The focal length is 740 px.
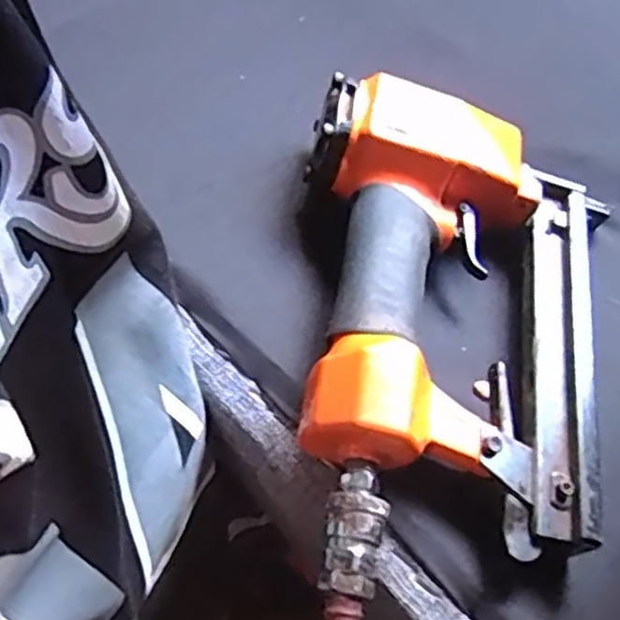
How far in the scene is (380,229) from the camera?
1.127 ft

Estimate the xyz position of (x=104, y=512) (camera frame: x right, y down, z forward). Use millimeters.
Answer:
(-81, 80, 304)

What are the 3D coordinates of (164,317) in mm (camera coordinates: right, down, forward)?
(-63, 3, 323)

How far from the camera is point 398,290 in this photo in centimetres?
33.1

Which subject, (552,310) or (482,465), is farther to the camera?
(552,310)

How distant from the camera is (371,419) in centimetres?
29.3

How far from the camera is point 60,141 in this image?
0.796ft

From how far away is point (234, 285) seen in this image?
374 mm

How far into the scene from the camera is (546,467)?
321 millimetres

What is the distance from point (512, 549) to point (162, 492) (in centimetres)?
15.0

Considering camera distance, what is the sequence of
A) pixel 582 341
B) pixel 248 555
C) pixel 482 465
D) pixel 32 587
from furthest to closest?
pixel 248 555, pixel 582 341, pixel 482 465, pixel 32 587

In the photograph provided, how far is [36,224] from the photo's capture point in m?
0.261

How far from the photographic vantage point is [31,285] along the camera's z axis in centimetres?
26.4

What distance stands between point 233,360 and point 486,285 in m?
0.138

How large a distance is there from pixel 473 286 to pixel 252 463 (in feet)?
0.472

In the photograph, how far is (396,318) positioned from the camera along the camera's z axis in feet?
1.059

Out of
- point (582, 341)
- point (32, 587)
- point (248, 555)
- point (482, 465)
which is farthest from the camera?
point (248, 555)

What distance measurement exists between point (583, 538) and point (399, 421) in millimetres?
92

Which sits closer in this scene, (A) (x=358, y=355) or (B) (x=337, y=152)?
(A) (x=358, y=355)

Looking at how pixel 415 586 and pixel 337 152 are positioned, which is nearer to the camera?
pixel 415 586

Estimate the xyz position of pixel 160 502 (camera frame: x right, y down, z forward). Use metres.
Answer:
(-0.064, 0.082, 0.329)

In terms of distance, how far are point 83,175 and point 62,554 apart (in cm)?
14.2

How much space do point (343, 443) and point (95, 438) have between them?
0.322 ft
